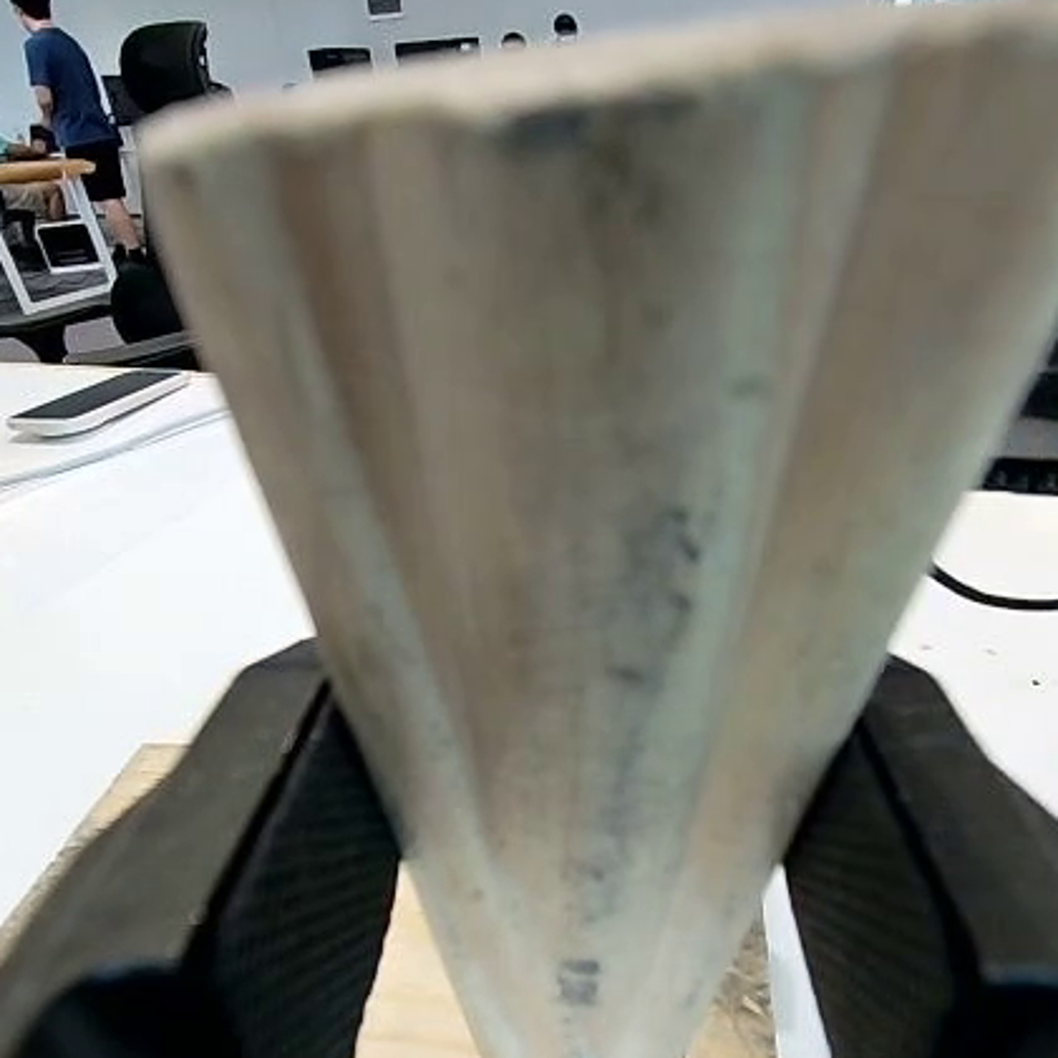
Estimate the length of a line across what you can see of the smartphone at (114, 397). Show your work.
Physical size ≈ 13.7 cm
Edge pixels: (25, 432), (180, 373)
Apparent size = √((180 - 25)² + (432 - 373)²) = 166 px
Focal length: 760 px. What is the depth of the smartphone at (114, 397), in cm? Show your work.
Distance = focal length × physical size / apparent size = 760 × 13.7 / 166 = 62.7 cm
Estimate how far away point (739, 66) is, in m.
0.04
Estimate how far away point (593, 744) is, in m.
0.06
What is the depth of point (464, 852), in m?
0.08
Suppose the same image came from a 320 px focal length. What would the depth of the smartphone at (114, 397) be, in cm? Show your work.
Distance = focal length × physical size / apparent size = 320 × 13.7 / 166 = 26.4 cm
